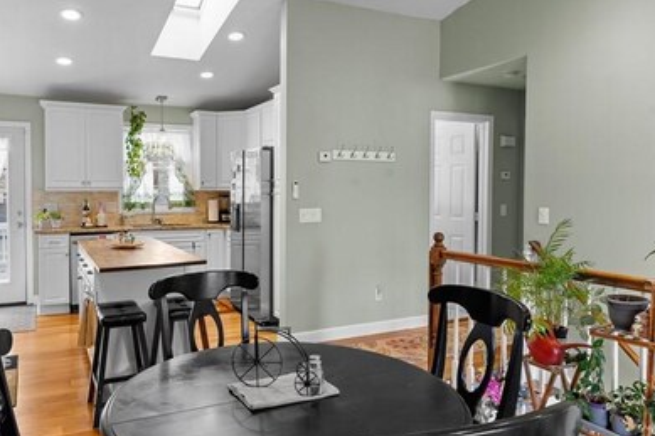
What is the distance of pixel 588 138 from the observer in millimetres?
4130

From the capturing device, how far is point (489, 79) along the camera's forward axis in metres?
5.31

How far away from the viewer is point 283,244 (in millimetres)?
4525

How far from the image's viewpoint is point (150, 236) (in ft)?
20.2

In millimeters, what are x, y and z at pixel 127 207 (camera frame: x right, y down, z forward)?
(-2543, -131, 6409)

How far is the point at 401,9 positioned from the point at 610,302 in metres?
3.31

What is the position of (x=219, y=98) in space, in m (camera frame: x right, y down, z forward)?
(-1.41, -1.56, 6.63)

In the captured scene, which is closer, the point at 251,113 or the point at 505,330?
the point at 505,330

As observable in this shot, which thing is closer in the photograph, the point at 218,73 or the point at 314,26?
the point at 314,26

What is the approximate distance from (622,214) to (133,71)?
4.70 meters

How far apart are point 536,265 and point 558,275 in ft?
0.60

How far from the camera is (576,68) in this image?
13.6 ft

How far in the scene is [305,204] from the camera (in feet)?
15.1

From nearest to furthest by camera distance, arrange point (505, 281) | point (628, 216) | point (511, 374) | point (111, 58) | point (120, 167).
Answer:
point (511, 374), point (505, 281), point (628, 216), point (111, 58), point (120, 167)

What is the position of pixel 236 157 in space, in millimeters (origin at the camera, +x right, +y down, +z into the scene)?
(-1034, -686, 5780)

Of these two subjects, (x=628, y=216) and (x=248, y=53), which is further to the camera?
(x=248, y=53)

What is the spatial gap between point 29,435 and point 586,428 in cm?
294

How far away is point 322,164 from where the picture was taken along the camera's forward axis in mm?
4677

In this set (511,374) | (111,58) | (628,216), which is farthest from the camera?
(111,58)

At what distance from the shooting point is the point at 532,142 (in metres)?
4.50

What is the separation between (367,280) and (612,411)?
101 inches

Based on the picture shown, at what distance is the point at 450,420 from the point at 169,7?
3.93 meters

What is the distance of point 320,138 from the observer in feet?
15.3
